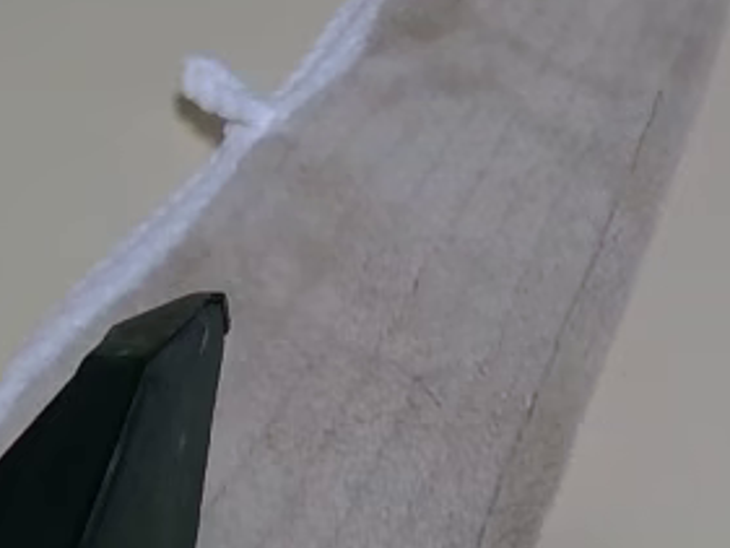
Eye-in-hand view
Prompt: Could you tell me how far apart the spot at pixel (674, 305) and the spot at pixel (74, 211) really are?
Response: 6.5 inches.

Prompt: Could you tell me how far apart the spot at pixel (11, 486) and the spot at pixel (513, 393) really are?
Response: 6.3 inches.

Prompt: Could you tell me how far apart the spot at pixel (115, 419) and the spot at pixel (188, 320) really are?
Response: 0.8 inches.

Prompt: What's the distance to the spot at pixel (674, 305) from the camera position?
Response: 10.2 inches.

Prompt: Camera-to-spot at pixel (74, 211) range?
Response: 11.4 inches.

